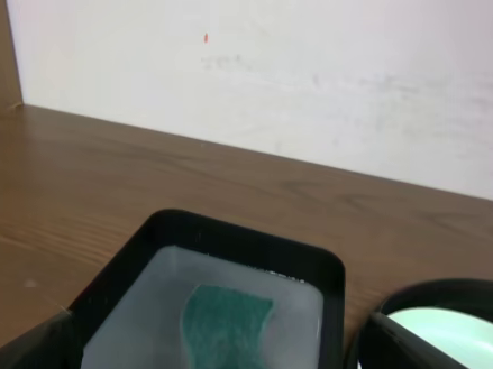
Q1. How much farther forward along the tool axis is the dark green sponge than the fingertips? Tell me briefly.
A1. Still 136 mm.

